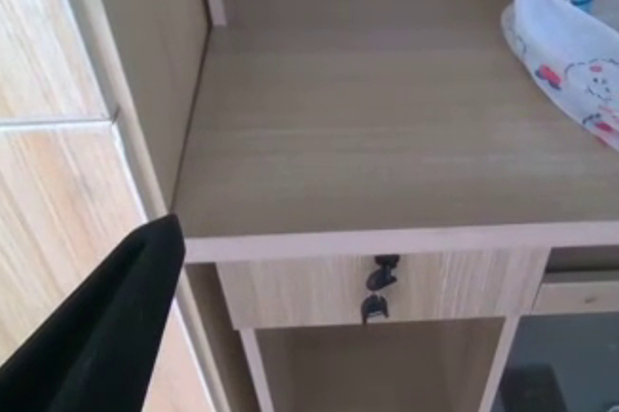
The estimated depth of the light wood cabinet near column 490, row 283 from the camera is 22.2 inches.
